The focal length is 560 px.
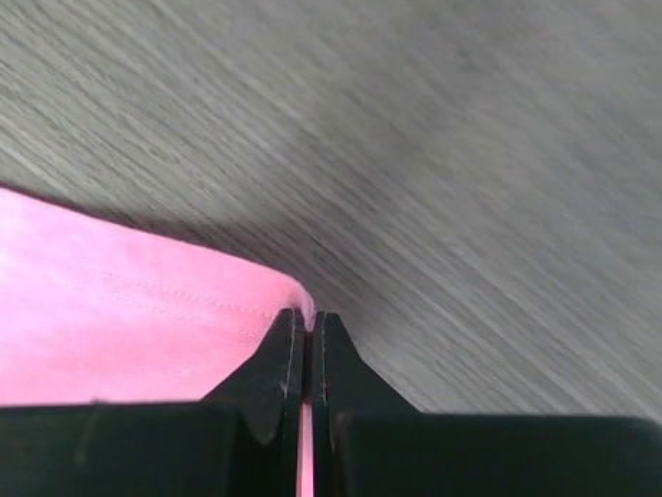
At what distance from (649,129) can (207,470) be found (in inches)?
7.36

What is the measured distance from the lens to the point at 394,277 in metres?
0.182

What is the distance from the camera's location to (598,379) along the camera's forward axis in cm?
19.3

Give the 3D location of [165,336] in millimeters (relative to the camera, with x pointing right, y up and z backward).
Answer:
(-53, -28, -179)

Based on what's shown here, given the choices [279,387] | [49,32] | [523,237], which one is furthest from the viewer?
[523,237]

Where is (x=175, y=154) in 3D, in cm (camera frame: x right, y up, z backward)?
(-4.7, 2.9, -17.0)

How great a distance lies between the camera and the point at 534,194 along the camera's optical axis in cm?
18.0

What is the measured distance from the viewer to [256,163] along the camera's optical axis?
0.172 metres

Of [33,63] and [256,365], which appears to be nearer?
[256,365]

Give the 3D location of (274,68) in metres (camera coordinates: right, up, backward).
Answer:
(-0.017, 0.054, -0.168)

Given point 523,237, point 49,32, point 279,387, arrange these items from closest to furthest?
point 279,387 < point 49,32 < point 523,237

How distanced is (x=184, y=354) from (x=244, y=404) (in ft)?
0.337

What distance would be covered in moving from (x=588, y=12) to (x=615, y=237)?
0.232 ft

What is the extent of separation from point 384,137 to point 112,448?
0.495 ft

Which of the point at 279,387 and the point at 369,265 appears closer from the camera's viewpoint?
the point at 279,387

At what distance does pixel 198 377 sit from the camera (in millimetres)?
182

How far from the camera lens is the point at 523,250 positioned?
0.183 meters

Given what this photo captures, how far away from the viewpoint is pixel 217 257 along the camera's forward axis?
174 millimetres

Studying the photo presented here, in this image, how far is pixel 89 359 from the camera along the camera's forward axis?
18.0 cm

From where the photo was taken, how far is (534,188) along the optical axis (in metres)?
0.179

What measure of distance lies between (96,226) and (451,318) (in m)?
0.116

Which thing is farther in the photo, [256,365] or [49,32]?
[49,32]
